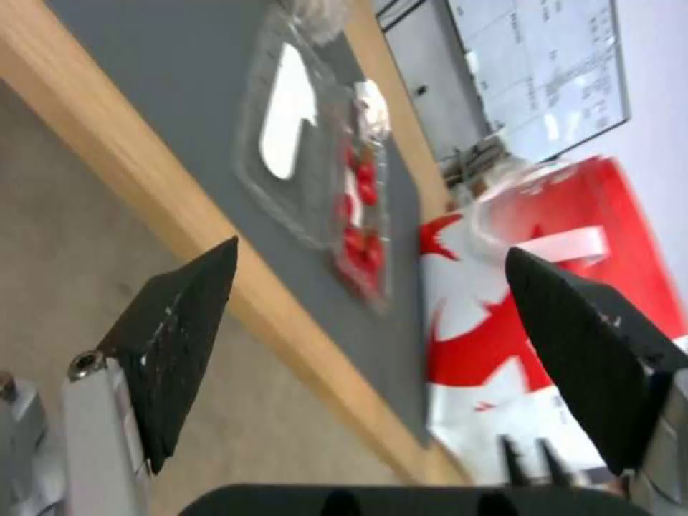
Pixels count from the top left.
I'd like to know the distance between the spot at (317, 419) and the spot at (602, 388).
Options: 95 cm | 65 cm | 141 cm | 207 cm

141 cm

I'd like to know the distance between the spot at (155, 458) and the spot at (631, 408).
Options: 38 cm | 73 cm | 10 cm | 20 cm

10 cm

I'd like to know the distance between the spot at (476, 166) and the spot at (654, 51).
Options: 151 cm | 75 cm | 215 cm | 107 cm

151 cm

From the camera, how far is the spot at (476, 166)?
Options: 448 cm | 54 cm | 110 cm | 222 cm

222 cm

